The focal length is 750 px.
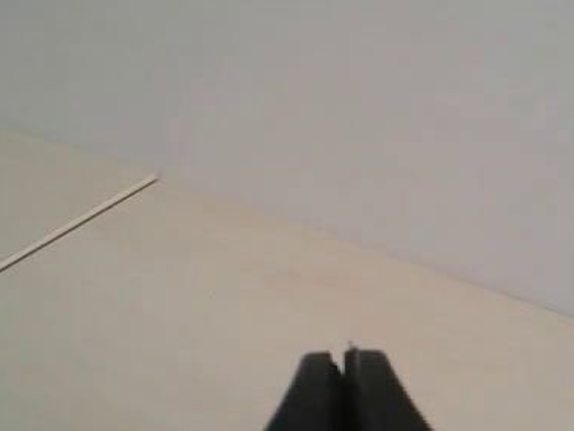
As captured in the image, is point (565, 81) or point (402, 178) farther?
point (402, 178)

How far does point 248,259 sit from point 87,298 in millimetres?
154

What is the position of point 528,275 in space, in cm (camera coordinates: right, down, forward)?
(22.1, 5.5, 67.4)

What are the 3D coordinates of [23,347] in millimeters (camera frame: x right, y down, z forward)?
(-163, 82, 482)

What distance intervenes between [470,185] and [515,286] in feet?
0.353

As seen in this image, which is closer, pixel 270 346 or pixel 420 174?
pixel 270 346

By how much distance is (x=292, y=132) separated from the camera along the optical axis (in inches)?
27.25

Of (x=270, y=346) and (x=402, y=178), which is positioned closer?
(x=270, y=346)

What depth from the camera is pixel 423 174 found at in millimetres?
665

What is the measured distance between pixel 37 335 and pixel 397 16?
0.364m

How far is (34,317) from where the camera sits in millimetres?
515

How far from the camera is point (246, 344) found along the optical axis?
20.90 inches

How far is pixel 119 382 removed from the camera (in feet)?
1.537

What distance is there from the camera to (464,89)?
0.620 meters

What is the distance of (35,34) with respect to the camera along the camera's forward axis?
29.17 inches

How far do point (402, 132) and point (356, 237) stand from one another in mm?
117

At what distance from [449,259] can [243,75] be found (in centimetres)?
25.4

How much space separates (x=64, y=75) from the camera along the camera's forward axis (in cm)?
75.2

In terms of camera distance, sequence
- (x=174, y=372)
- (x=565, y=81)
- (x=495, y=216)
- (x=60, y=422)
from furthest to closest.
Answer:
(x=495, y=216), (x=565, y=81), (x=174, y=372), (x=60, y=422)

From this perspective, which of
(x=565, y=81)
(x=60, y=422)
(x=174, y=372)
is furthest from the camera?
(x=565, y=81)

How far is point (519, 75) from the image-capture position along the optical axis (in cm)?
60.0

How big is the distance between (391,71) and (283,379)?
0.282 meters

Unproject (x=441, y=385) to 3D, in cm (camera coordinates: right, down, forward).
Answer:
(11.0, 12.1, 53.2)
